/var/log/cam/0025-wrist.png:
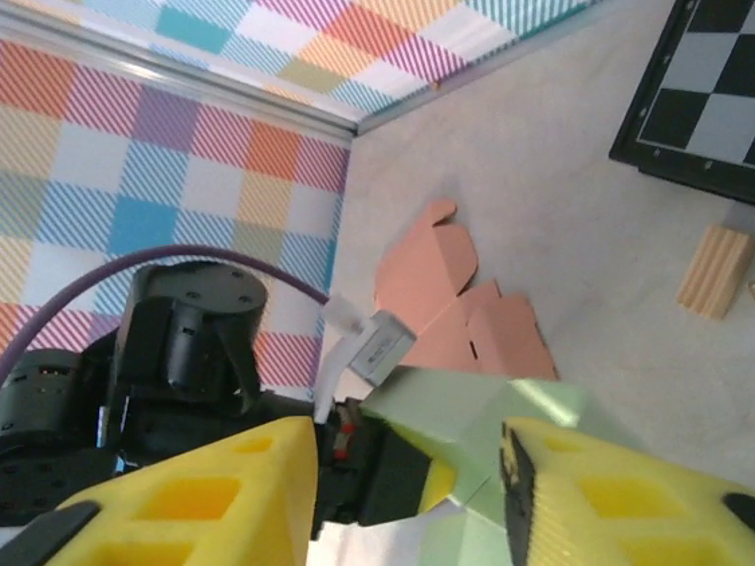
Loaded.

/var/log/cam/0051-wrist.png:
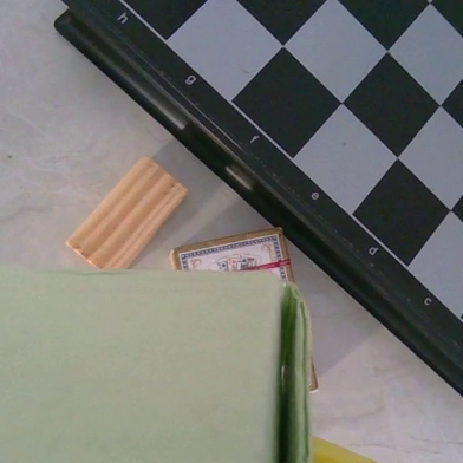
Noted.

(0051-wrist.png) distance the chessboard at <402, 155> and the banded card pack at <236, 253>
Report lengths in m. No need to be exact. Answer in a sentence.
A string stretched from the chessboard at <402, 155> to the banded card pack at <236, 253> would measure 0.10 meters.
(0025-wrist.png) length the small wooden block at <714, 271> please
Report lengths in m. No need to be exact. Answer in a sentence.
The estimated length of the small wooden block at <714, 271> is 0.06 meters.
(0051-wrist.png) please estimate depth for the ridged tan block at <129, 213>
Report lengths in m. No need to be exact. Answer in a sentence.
The estimated depth of the ridged tan block at <129, 213> from the camera is 0.23 meters.
